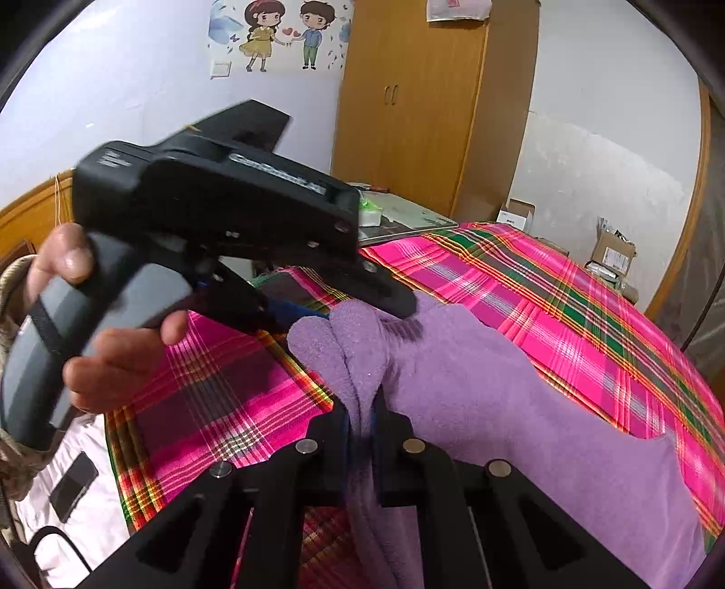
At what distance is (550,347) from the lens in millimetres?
239

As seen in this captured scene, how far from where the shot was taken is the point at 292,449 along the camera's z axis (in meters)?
0.07

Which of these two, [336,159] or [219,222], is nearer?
[219,222]

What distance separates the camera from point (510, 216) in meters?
1.19

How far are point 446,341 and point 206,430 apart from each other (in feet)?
0.53

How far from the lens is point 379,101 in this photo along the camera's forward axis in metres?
0.98

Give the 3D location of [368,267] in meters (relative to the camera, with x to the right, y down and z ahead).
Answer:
(0.004, -0.024, 0.128)

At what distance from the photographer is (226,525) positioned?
48 millimetres

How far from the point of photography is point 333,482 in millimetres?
66

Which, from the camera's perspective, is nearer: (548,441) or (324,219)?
(324,219)

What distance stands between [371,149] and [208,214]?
51.58 inches

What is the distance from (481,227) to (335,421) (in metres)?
0.49

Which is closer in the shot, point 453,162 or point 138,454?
point 138,454

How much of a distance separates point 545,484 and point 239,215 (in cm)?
20.1

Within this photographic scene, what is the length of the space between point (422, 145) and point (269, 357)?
1089 millimetres

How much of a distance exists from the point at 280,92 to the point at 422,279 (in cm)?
136.0

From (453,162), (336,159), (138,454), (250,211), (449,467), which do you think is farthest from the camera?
(336,159)

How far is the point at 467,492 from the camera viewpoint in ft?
0.20

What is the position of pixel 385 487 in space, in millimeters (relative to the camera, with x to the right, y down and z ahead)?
(7, 45, 64)

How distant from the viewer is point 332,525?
0.11m

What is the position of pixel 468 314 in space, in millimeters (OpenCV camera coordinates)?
(81, -3, 198)

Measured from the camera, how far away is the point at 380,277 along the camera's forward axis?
130 mm

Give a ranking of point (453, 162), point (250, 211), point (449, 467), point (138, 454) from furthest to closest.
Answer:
point (453, 162), point (138, 454), point (250, 211), point (449, 467)
